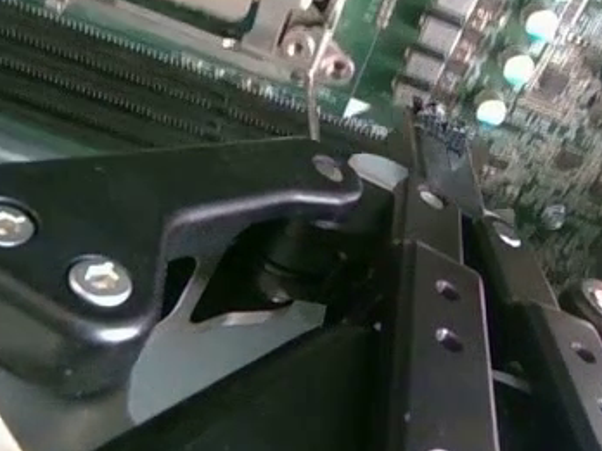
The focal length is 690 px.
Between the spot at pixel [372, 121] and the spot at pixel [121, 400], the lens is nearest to the spot at pixel [121, 400].
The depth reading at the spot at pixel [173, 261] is 9.9 cm.
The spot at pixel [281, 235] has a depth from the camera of 10.8 cm.
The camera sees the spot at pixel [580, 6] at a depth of 17.2 cm.
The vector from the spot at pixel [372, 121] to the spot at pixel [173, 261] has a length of 11.8 cm.
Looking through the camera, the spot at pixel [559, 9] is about 17.2 cm away.
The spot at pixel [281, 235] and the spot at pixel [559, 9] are 11.2 cm apart.
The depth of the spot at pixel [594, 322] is 10.8 cm.
